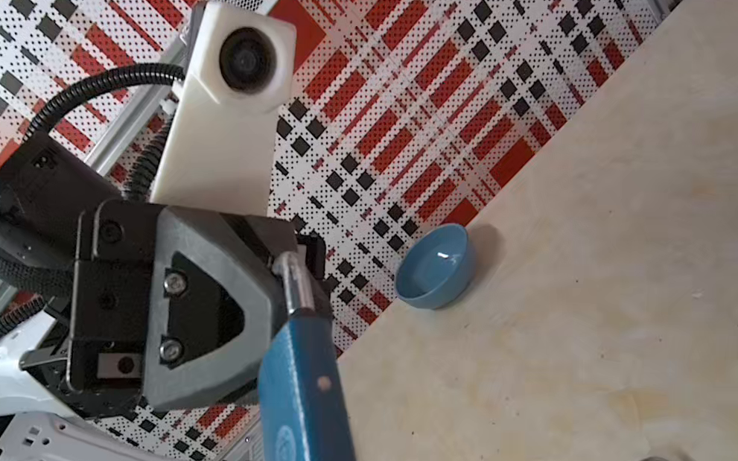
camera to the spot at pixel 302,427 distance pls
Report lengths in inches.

3.5 inches from the camera.

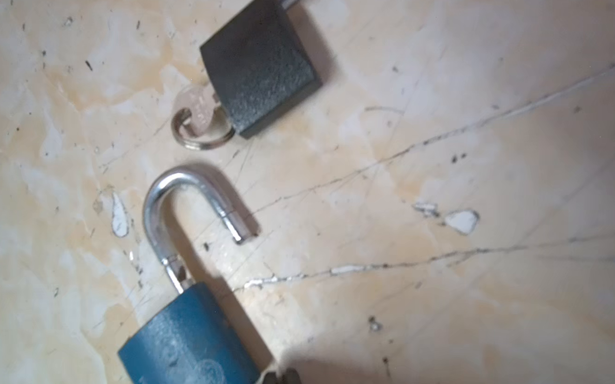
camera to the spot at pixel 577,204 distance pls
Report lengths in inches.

3.2 inches from the camera.

